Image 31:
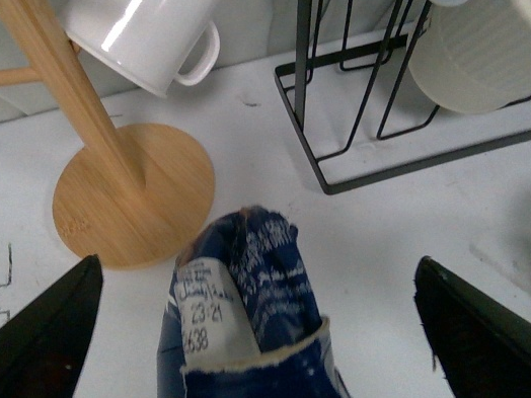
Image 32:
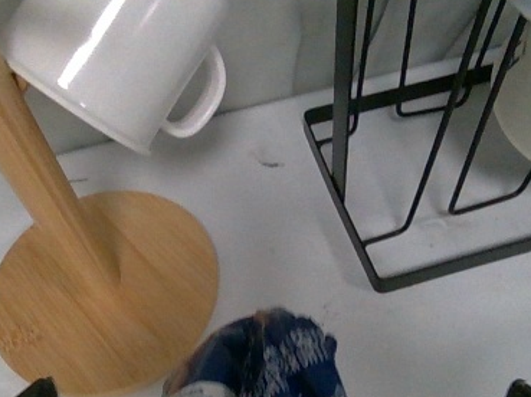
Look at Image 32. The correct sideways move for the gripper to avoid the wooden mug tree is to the right.
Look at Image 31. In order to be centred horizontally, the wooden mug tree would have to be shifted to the right.
